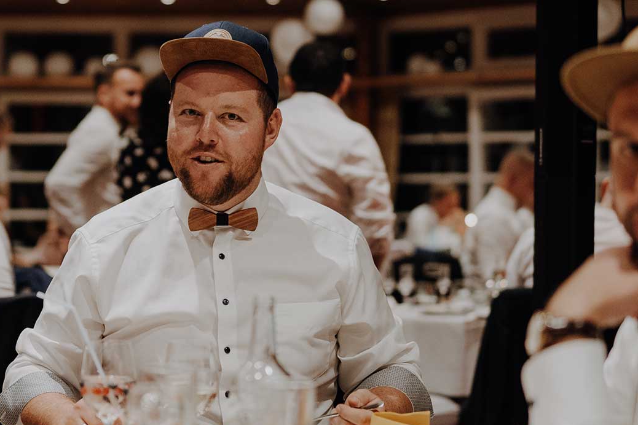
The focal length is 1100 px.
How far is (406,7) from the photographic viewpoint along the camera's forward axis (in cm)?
1154

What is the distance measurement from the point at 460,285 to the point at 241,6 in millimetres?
5387

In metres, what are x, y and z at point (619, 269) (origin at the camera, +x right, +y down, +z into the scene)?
(0.38, 0.07, 1.42)

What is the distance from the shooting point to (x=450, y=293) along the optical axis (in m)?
6.12

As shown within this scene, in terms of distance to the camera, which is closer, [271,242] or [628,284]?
[628,284]

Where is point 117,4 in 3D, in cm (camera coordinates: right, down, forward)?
(-207, -214, 1124)

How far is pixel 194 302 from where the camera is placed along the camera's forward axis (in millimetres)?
2571

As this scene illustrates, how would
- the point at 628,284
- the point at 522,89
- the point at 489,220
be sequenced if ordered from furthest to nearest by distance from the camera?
the point at 522,89 > the point at 489,220 > the point at 628,284

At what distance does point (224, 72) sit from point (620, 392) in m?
1.29

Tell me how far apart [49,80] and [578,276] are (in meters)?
10.5

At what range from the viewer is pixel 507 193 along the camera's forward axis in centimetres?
831

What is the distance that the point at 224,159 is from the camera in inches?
102

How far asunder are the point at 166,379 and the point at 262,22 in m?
10.4

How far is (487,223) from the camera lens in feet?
27.0

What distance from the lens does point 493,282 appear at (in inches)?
250

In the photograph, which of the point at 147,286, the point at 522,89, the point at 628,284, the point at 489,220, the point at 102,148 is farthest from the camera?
the point at 522,89

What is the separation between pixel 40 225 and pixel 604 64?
35.2ft

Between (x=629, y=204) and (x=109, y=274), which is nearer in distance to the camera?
(x=629, y=204)

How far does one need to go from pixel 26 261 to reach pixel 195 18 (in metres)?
4.01

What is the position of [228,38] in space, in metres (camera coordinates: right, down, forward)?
(-0.21, -0.40, 2.55)

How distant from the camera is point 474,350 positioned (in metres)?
5.38

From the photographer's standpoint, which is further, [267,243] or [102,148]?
[102,148]

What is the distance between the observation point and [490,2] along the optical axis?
11201 mm
